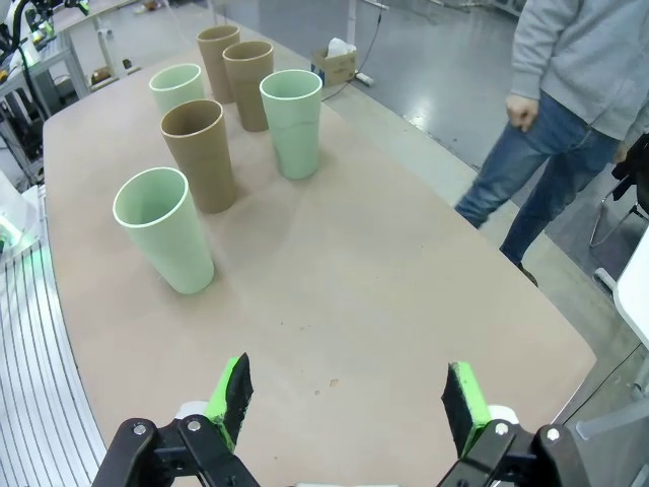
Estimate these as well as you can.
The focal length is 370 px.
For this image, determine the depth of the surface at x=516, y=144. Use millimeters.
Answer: I'd say 876 mm.
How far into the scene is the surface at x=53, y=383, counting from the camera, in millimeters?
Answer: 524 mm from the camera.
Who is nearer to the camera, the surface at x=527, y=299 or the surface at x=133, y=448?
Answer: Closer: the surface at x=133, y=448
